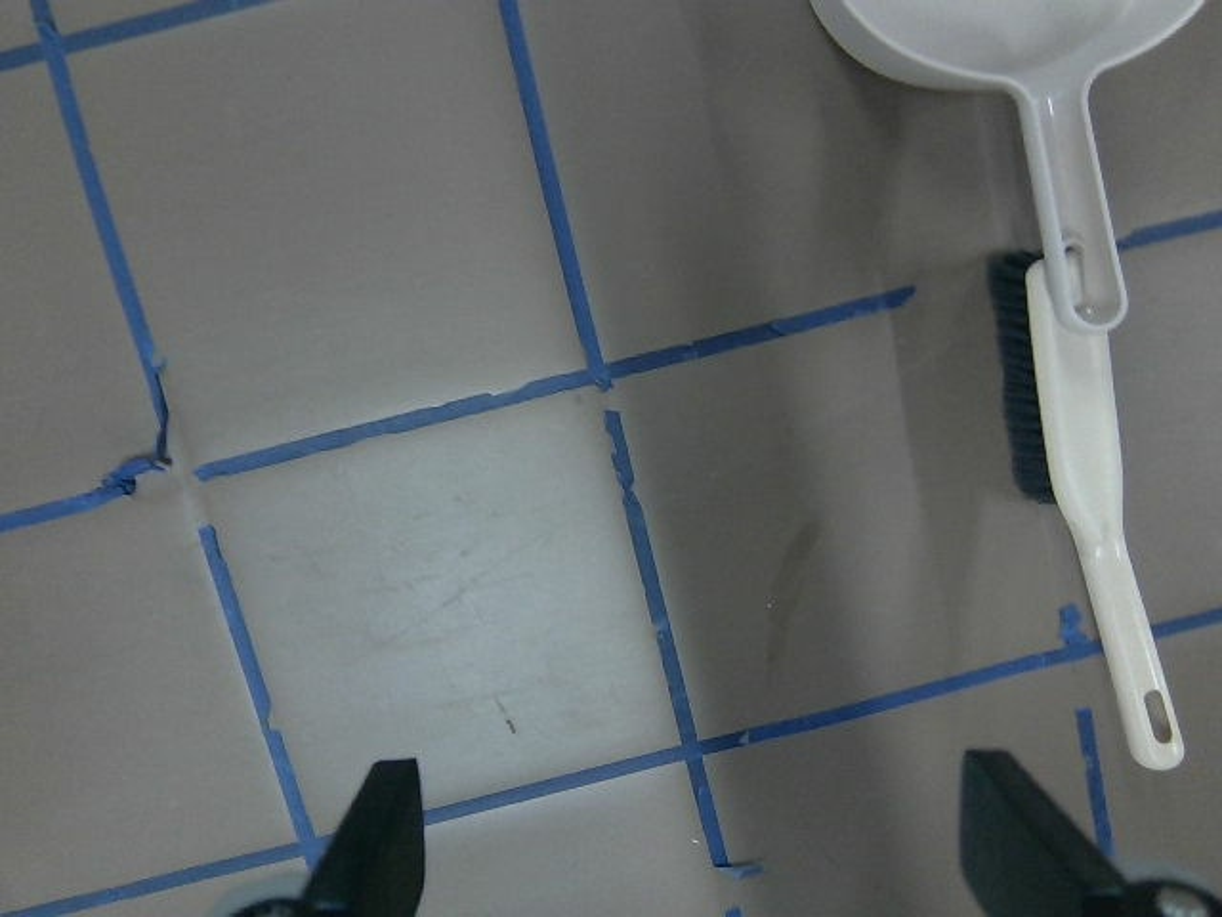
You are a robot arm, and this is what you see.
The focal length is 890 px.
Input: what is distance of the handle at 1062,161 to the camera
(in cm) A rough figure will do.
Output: 44 centimetres
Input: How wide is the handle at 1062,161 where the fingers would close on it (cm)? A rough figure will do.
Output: 4 centimetres
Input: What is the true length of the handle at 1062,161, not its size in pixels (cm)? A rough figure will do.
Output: 12 centimetres
